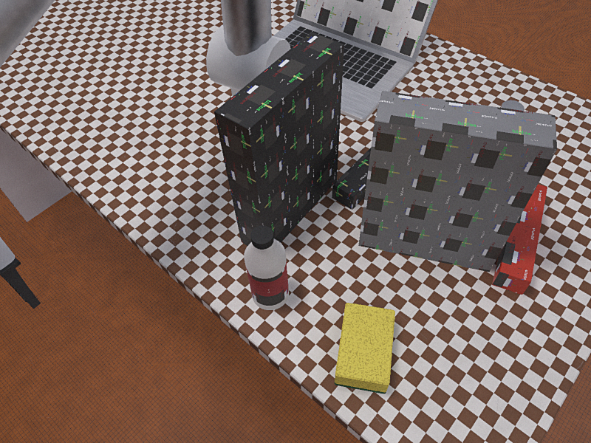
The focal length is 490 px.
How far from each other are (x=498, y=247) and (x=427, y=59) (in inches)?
22.33

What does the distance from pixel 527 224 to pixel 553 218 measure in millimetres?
89

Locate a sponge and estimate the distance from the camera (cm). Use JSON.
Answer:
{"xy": [366, 348], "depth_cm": 68.0}

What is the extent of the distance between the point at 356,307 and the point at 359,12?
73.5cm

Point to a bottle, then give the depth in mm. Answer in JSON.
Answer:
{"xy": [267, 269], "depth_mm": 672}

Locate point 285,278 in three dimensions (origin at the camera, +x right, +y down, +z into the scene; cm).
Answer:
(-1.5, 8.4, 72.2)

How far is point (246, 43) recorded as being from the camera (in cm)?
81.9

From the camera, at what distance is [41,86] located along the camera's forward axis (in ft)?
3.655

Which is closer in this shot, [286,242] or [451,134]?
[451,134]

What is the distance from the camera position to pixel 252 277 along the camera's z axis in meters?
0.698

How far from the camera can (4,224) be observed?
6.817 feet

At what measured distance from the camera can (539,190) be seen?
0.838 meters

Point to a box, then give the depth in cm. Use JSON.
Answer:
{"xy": [451, 177], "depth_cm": 65.0}

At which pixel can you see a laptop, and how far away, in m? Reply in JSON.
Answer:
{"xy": [368, 43], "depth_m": 1.144}

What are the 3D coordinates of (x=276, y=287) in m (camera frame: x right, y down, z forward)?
(-0.027, 0.095, 0.714)

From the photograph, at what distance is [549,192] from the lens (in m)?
0.887

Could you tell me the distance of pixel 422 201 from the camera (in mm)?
702

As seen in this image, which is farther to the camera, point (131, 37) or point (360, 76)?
point (131, 37)

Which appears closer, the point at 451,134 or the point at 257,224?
the point at 451,134

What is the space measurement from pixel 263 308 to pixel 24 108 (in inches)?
28.59

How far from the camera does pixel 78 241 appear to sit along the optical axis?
2014mm
